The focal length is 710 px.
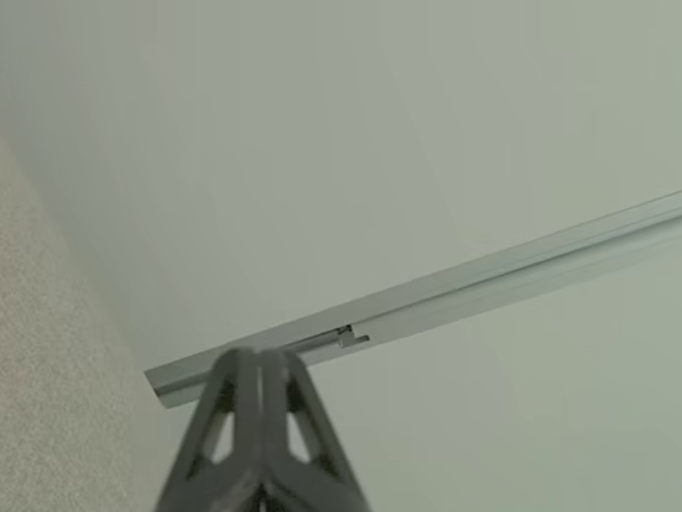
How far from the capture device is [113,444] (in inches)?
13.61

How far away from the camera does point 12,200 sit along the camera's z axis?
0.334 m

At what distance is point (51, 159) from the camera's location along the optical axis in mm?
670

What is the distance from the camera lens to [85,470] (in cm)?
30.5

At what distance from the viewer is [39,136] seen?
2.164 ft

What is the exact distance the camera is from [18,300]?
0.303m

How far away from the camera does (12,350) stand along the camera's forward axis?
11.12 inches

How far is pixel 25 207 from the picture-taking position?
34.5 cm
